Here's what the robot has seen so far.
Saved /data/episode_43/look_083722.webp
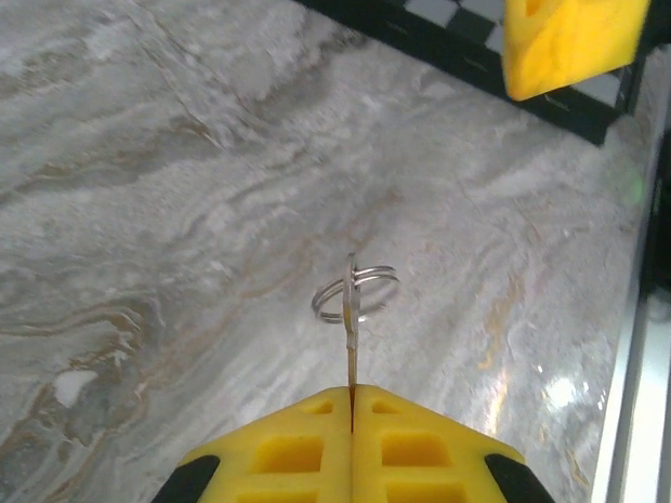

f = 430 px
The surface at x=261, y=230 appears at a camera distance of two hundred ninety-eight millimetres.
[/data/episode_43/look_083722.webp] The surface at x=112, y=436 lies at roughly two hundred twenty-eight millimetres from the camera.
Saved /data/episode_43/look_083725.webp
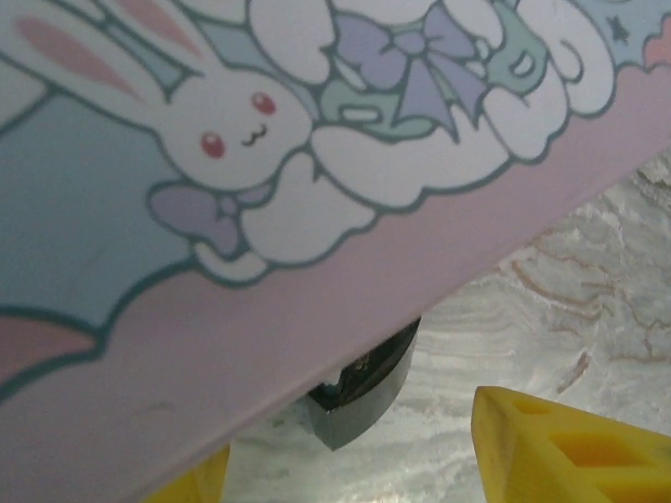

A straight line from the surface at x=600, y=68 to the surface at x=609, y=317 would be one hundred forty-seven millimetres long.
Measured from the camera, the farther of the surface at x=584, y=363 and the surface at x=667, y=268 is the surface at x=667, y=268.
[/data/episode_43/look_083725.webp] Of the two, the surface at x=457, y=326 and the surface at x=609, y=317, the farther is the surface at x=609, y=317.
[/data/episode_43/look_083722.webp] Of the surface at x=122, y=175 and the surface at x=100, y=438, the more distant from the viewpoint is the surface at x=122, y=175.
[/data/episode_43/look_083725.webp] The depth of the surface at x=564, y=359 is one hundred fifty-seven millimetres.
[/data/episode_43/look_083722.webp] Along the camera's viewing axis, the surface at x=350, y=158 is three hundred thirty-eight millimetres out.
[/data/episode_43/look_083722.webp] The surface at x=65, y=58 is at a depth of three hundred forty-eight millimetres.
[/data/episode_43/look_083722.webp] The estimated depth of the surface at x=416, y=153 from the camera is three hundred fifty millimetres.
